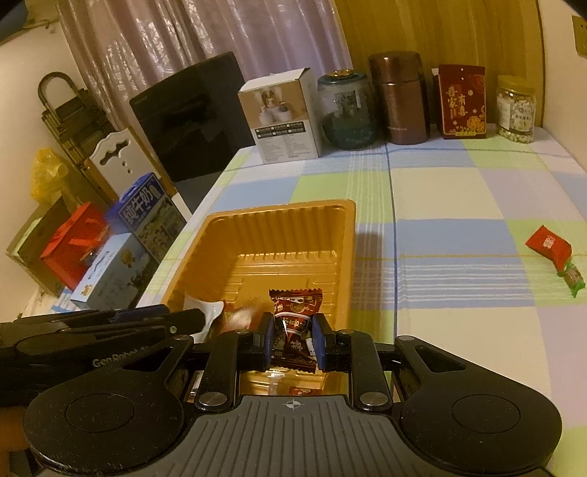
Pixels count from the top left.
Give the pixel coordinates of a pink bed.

can't see any pink bed

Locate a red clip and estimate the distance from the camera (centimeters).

not in frame

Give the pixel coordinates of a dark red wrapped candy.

295,323

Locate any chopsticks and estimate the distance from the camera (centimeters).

not in this picture

